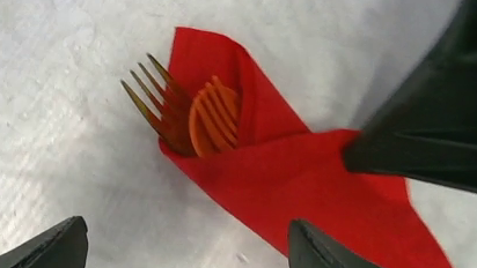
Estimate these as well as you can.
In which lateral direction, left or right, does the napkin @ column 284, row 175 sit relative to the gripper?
Right

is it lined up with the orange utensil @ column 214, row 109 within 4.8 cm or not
Yes

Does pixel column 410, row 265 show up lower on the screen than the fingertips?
Yes

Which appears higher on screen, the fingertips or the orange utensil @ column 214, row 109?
The orange utensil @ column 214, row 109

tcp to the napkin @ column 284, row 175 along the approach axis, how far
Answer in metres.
0.060 m

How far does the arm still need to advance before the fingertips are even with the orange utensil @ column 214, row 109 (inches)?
3.2 in

